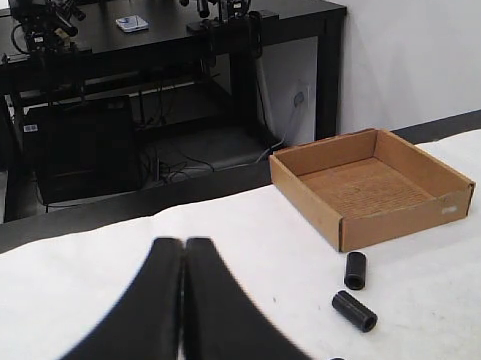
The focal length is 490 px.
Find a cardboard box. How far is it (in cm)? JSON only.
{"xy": [366, 188], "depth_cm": 57.8}
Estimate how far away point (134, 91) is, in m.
2.824
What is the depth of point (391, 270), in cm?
45.7
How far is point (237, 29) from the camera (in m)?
1.367
